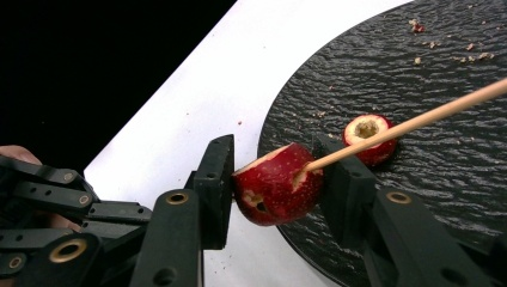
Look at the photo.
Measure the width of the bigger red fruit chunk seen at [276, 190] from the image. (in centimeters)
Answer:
2.6
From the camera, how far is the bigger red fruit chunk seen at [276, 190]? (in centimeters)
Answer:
8.2
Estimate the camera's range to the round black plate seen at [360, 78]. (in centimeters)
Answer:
19.9
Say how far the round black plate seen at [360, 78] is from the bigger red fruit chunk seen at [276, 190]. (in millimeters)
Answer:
153
